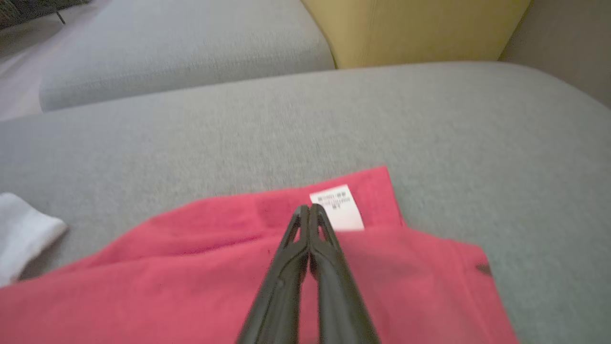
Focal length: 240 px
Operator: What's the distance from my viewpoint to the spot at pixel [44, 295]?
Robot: around 0.100 m
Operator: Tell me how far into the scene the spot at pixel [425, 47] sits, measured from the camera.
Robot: around 0.394 m
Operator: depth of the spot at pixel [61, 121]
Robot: around 0.244 m
